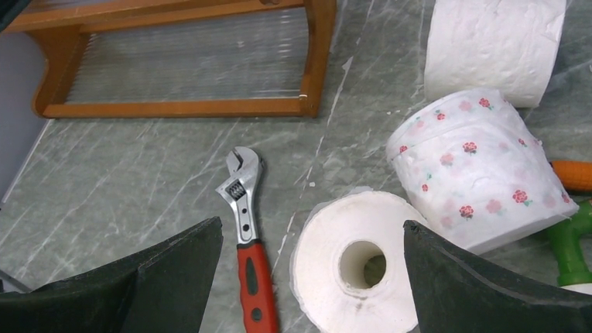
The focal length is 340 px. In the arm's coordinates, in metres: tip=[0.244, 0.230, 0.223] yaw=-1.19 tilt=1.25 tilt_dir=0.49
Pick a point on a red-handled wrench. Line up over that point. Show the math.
Red-handled wrench: at (235, 190)
Spot straight below the gripper: (372, 264)
Offset right in the image ≈ -0.173 m
Offset up in the image ≈ 0.101 m
Image right, in the arm's axes = (cos(yaw), sin(yaw)) = (cos(-1.19), sin(-1.19)) = (0.372, -0.928)
Image up, in the arm's axes = (-sin(yaw), cos(yaw)) = (0.928, 0.372)
Move = offset right × image right + offset up × image up = -0.173 × (0.372, -0.928) + 0.101 × (0.928, 0.372) = (0.029, 0.198) m
Goal = tip + move = (0.244, 0.230) + (0.029, 0.198) = (0.273, 0.428) m
Distance to move = √(0.029² + 0.198²) = 0.200 m
Lined up to begin with (within 0.02 m)? 0.200 ≥ 0.02, so no
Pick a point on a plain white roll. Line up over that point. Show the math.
Plain white roll: at (493, 38)
Spot straight below the gripper: (372, 264)
Offset right in the image ≈ 0.117 m
Offset up in the image ≈ 0.178 m
Image right, in the arm's axes = (cos(yaw), sin(yaw)) = (cos(-1.19), sin(-1.19)) = (0.372, -0.928)
Image up, in the arm's axes = (-sin(yaw), cos(yaw)) = (0.928, 0.372)
Move = offset right × image right + offset up × image up = 0.117 × (0.372, -0.928) + 0.178 × (0.928, 0.372) = (0.209, -0.042) m
Goal = tip + move = (0.244, 0.230) + (0.209, -0.042) = (0.453, 0.188) m
Distance to move = √(0.209² + (-0.042)²) = 0.213 m
Lined up to begin with (within 0.02 m)? 0.213 ≥ 0.02, so no
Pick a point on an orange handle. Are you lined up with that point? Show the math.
Orange handle: at (586, 177)
Spot straight below the gripper: (372, 264)
Offset right in the image ≈ 0.182 m
Offset up in the image ≈ 0.072 m
Image right, in the arm's axes = (cos(yaw), sin(yaw)) = (cos(-1.19), sin(-1.19)) = (0.372, -0.928)
Image up, in the arm's axes = (-sin(yaw), cos(yaw)) = (0.928, 0.372)
Move = offset right × image right + offset up × image up = 0.182 × (0.372, -0.928) + 0.072 × (0.928, 0.372) = (0.135, -0.142) m
Goal = tip + move = (0.244, 0.230) + (0.135, -0.142) = (0.379, 0.088) m
Distance to move = √(0.135² + (-0.142)²) = 0.196 m
Lined up (within 0.02 m)? 0.196 ≥ 0.02, so no
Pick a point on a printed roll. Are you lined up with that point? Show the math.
Printed roll: at (467, 159)
Spot straight below the gripper: (372, 264)
Offset right in the image ≈ 0.080 m
Offset up in the image ≈ 0.069 m
Image right, in the arm's axes = (cos(yaw), sin(yaw)) = (cos(-1.19), sin(-1.19)) = (0.372, -0.928)
Image up, in the arm's axes = (-sin(yaw), cos(yaw)) = (0.928, 0.372)
Move = offset right × image right + offset up × image up = 0.080 × (0.372, -0.928) + 0.069 × (0.928, 0.372) = (0.094, -0.049) m
Goal = tip + move = (0.244, 0.230) + (0.094, -0.049) = (0.338, 0.181) m
Distance to move = √(0.094² + (-0.049)²) = 0.106 m
Lined up (within 0.02 m)? 0.106 ≥ 0.02, so no
